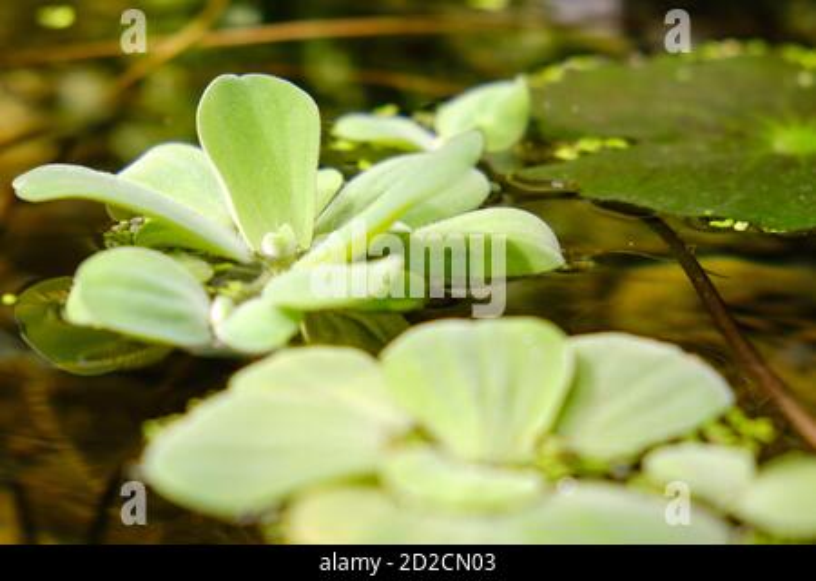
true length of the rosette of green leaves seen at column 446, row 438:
0.099 metres.
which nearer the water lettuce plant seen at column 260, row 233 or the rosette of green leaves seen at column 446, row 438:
The rosette of green leaves.
